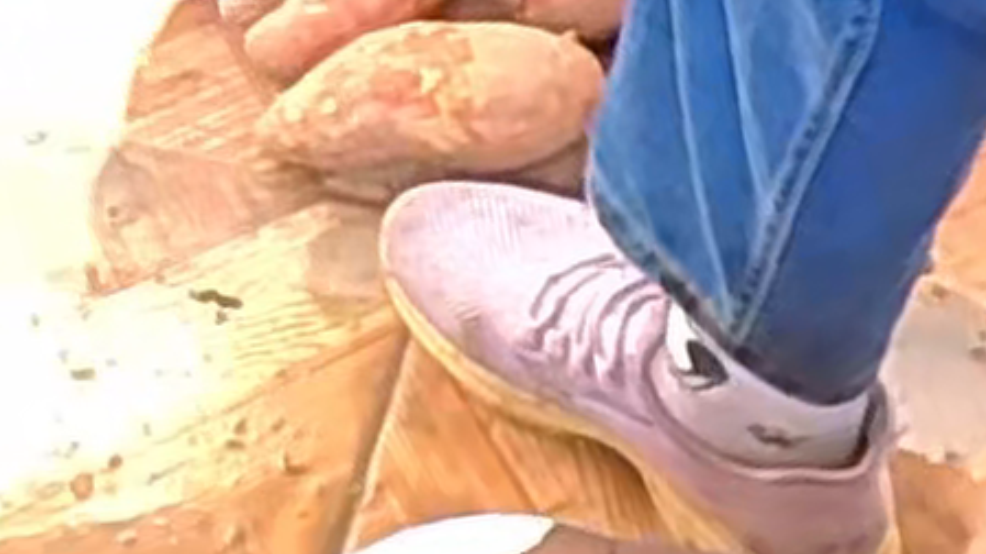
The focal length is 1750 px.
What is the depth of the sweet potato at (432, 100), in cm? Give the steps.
Edge pixels: (271, 102), (598, 102)
Real span ≈ 14.7 cm
Span in pixels = 598 − 271 = 327 px
Distance = focal length × real span / span in pixels = 1750 × 14.7 / 327 = 78.7 cm
